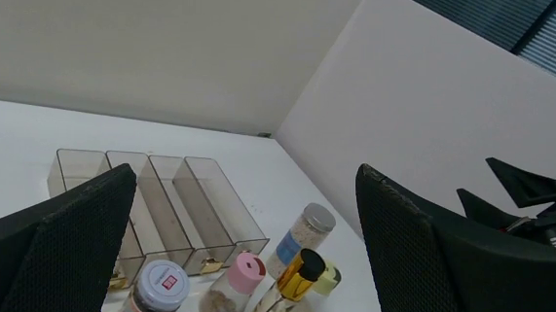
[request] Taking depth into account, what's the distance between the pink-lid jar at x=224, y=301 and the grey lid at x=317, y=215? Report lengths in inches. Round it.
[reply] About 8 inches apart.
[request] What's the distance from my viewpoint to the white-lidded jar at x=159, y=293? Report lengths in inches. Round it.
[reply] 17 inches from the camera.
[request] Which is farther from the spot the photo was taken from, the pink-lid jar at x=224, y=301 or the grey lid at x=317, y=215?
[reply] The grey lid is farther.
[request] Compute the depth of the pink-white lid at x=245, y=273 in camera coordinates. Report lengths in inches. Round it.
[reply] 20 inches from the camera.
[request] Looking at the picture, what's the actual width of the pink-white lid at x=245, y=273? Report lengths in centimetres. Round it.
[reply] My estimate is 4 centimetres.
